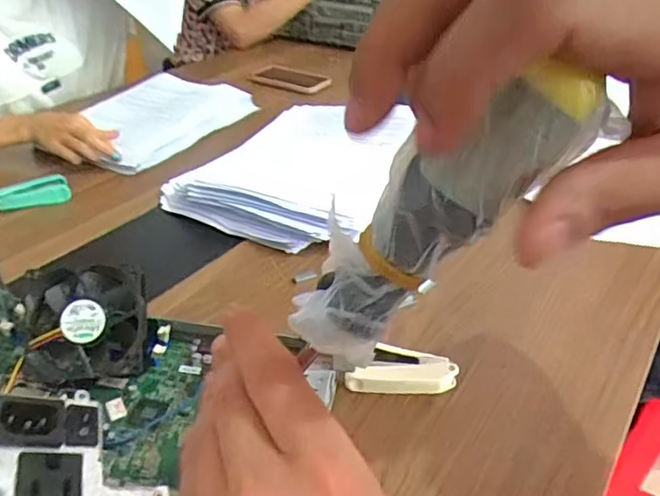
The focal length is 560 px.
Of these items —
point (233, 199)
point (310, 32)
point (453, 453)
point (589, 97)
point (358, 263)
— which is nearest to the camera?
point (589, 97)

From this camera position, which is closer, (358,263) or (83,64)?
(358,263)

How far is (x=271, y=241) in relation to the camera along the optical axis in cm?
61.8

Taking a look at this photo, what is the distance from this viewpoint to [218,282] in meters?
0.56

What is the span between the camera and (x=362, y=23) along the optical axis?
3.552 feet

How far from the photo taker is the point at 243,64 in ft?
3.96

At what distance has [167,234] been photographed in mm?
668

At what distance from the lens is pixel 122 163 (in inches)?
29.06

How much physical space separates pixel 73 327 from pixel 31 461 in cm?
21.3

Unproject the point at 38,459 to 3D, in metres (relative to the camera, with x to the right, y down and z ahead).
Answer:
(-0.128, 0.093, 0.246)

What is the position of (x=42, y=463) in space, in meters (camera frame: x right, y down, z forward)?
(-0.126, 0.094, 0.246)

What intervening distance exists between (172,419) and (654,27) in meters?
0.40

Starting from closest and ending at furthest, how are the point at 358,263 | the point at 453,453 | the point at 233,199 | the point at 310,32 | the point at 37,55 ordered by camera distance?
1. the point at 358,263
2. the point at 453,453
3. the point at 233,199
4. the point at 37,55
5. the point at 310,32

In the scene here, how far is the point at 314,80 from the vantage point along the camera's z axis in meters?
1.05

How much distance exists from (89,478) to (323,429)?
5.53 inches

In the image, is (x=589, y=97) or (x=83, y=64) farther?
(x=83, y=64)

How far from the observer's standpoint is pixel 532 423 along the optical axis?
443 millimetres

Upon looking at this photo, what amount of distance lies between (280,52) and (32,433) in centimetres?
105.4

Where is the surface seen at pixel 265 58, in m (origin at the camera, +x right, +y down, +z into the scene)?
(-0.138, -0.404, 1.194)

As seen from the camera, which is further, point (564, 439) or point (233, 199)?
point (233, 199)

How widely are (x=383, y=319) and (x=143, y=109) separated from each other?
770 millimetres

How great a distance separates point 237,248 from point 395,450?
294 mm

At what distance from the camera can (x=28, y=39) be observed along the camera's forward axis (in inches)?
33.48
